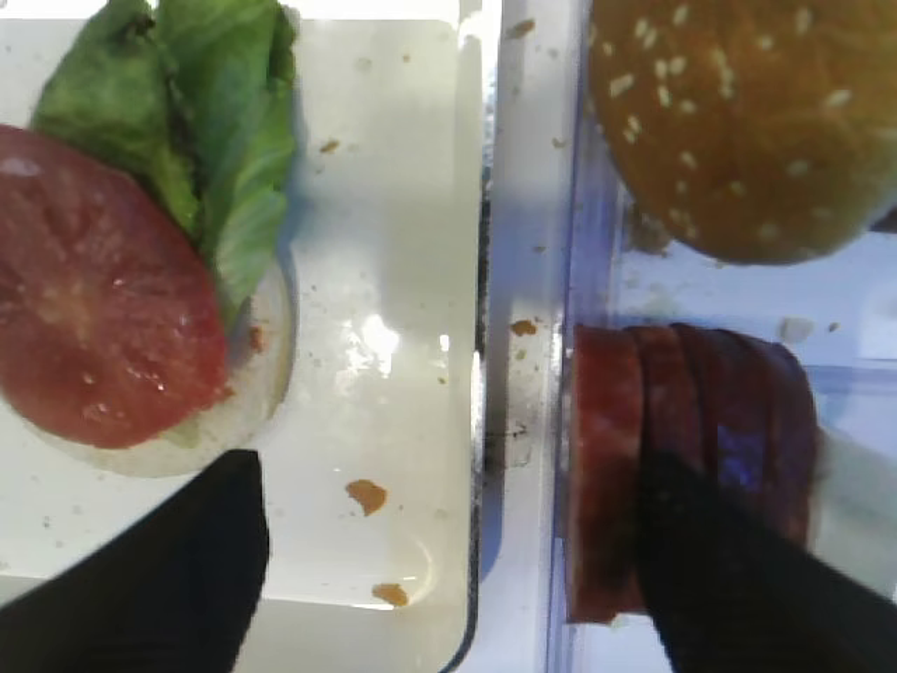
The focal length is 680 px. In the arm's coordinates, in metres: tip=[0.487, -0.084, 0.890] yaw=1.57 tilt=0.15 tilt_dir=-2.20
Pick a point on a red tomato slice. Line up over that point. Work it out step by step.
Red tomato slice: pixel (114, 340)
Where the gripper would land: (474, 391)
Error right in the picture ≈ -0.083 m
Error up in the picture ≈ 0.014 m
Picture right, in the arm's axes = (cos(yaw), sin(yaw)) = (cos(1.57), sin(1.57)) = (0.001, 1.000)
Picture up, in the arm's axes = (-sin(yaw), cos(yaw)) = (-1.000, 0.001)
Move = error right × picture right + error up × picture up = -0.083 × (0.001, 1.000) + 0.014 × (-1.000, 0.001) = (-0.014, -0.083) m
New position = tip + move = (0.487, -0.084) + (-0.014, -0.083) = (0.473, -0.167) m
Length of the move = √((-0.014)² + (-0.083)²) = 0.084 m
Lined up before the move (within 0.02 m)? 0.084 ≥ 0.02, so no
